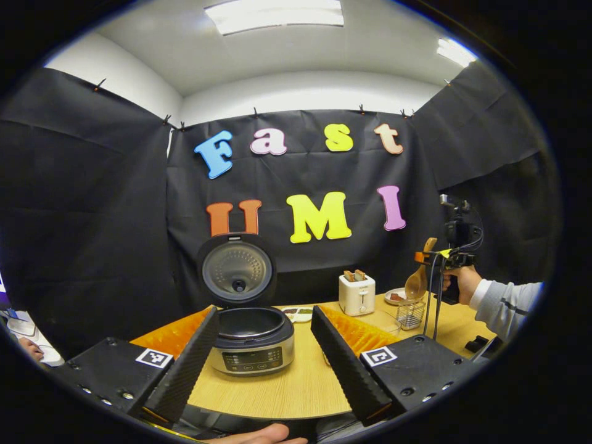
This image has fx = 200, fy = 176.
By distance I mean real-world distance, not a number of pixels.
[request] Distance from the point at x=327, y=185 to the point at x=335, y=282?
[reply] The real-world distance between the point at x=335, y=282 and the point at x=327, y=185 is approximately 0.632 m.
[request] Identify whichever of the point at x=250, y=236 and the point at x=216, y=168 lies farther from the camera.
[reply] Depth comparison of the point at x=250, y=236 and the point at x=216, y=168: the farther is the point at x=216, y=168.
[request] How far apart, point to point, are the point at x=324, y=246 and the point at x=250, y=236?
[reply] From the point at x=324, y=246 to the point at x=250, y=236 it is 0.651 m.
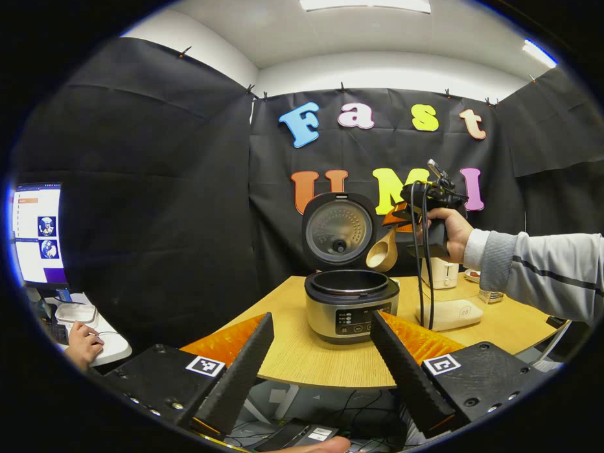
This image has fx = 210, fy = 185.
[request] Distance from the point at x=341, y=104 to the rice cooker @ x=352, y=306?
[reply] The real-world distance between the rice cooker @ x=352, y=306 and the point at x=341, y=104 is approximately 1.302 m.
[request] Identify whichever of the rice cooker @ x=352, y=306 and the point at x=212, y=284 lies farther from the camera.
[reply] Depth comparison of the rice cooker @ x=352, y=306 and the point at x=212, y=284: the farther is the point at x=212, y=284.
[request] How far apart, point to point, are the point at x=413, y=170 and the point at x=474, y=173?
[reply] From the point at x=413, y=170 to the point at x=474, y=173 it is 0.419 m.
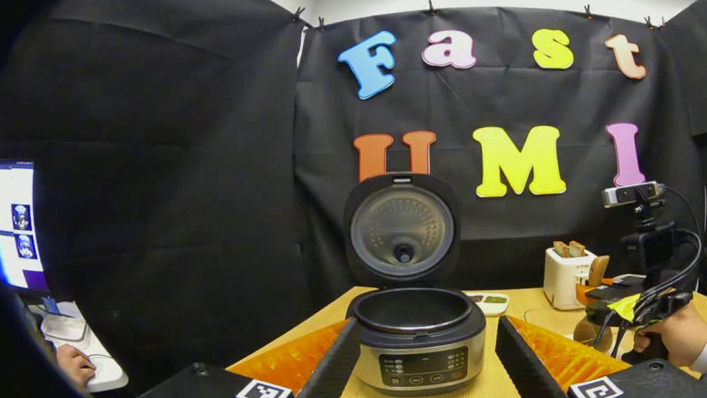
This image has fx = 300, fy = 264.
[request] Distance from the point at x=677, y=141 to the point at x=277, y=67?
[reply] The real-world distance between the point at x=277, y=67 and the point at x=677, y=141 is approximately 1.767 m.
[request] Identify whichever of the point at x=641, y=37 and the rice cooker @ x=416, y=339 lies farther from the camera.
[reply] Depth comparison of the point at x=641, y=37 and the rice cooker @ x=416, y=339: the farther is the point at x=641, y=37.
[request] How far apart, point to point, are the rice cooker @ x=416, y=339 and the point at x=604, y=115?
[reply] From the rice cooker @ x=416, y=339 to the point at x=604, y=115 it is 1.172 m.
